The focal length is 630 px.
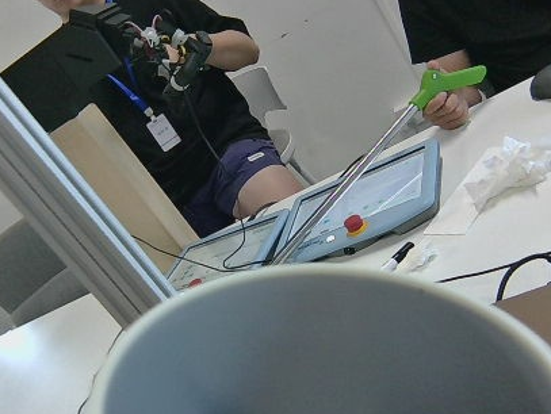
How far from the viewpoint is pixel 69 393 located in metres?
1.176

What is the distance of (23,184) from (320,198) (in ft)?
2.271

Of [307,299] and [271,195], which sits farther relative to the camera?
[271,195]

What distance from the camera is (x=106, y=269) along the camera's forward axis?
587 mm

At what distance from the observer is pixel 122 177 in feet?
4.251

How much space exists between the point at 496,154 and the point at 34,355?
43.73 inches

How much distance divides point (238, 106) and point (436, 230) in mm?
890

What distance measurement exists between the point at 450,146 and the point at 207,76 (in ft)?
2.494

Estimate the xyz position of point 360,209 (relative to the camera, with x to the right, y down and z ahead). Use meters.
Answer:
(0.141, 0.003, 1.041)

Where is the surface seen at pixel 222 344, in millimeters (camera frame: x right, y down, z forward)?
(-12, 32, 146)

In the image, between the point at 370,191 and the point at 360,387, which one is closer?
the point at 360,387

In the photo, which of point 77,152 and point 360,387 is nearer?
point 360,387

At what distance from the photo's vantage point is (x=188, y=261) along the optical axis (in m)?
1.284

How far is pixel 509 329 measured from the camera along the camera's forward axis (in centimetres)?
12.2

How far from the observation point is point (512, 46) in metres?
1.333

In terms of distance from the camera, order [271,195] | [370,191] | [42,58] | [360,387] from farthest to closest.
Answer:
[271,195] → [42,58] → [370,191] → [360,387]

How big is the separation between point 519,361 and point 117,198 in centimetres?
125.5

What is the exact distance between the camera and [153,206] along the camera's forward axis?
1.340m

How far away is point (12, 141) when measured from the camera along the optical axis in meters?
0.529

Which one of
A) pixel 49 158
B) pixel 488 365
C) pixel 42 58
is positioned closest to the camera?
pixel 488 365

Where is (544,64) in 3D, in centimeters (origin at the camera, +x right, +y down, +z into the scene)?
(55.4, -29.4, 131.4)

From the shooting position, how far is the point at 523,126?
1020mm

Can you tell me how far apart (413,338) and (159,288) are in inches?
19.11
